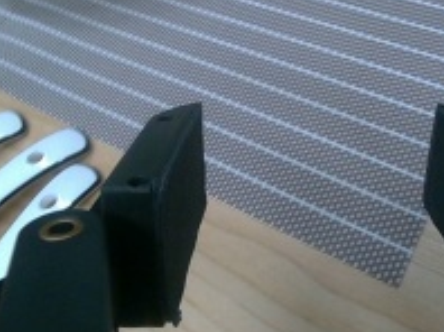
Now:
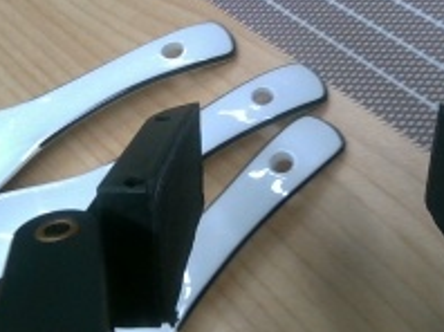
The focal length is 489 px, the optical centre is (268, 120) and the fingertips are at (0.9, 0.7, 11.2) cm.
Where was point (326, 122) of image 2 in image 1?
[87, 166]
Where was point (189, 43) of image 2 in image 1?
out of view
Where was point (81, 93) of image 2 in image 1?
out of view
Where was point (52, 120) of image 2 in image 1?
out of view
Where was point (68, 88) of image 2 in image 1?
out of view
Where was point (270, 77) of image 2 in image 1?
[44, 142]
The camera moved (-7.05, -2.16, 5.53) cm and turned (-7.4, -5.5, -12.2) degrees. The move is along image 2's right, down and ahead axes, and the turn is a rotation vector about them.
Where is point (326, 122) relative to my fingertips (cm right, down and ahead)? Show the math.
Same point in image 1: (87, 166)
Lens distortion: small
With the camera's turn undone = (87, 166) rotated by (7.4, 5.5, 12.2) degrees = (139, 69)
Disparity in x = 139 − 326 = -187 px
Pixels from centre = 139 − 268 = -129 px
Depth = (focal length × move right − pixels from centre × move ahead) ÷ disparity = (489 × (-7.05) − (-129) × 5.53) ÷ (-187) = (-3447.45 − (-713.37)) ÷ (-187) = -2734.08 ÷ (-187) = 14.6 cm
Right of the camera = (x − centre x) × depth ÷ focal length = (326 − 268) × 14.6 ÷ 489 = 1.7 cm
Down from the camera = (y − centre y) × depth ÷ focal length = (122 − 120) × 14.6 ÷ 489 = 0.1 cm
From the fingertips = (right, down, depth) − fingertips = (1.7, 0.1, 14.6) − (0.9, 0.7, 11.2) = (0.8, -0.6, 3.4) cm
Between the fingers? no
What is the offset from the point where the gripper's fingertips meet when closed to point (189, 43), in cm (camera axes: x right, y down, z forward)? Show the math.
Same point in image 1: out of view, so can't triangulate
Depth ≈ 16.2 cm
Right of the camera = (x − centre x) × depth ÷ focal length = (189 − 268) × 16.2 ÷ 489 = -2.6 cm
Down from the camera = (y − centre y) × depth ÷ focal length = (43 − 120) × 16.2 ÷ 489 = -2.6 cm
From the fingertips = (right, down, depth) − fingertips = (-2.6, -2.6, 16.2) − (0.9, 0.7, 11.2) = (-3.5, -3.3, 5.0) cm
Between the fingers? no
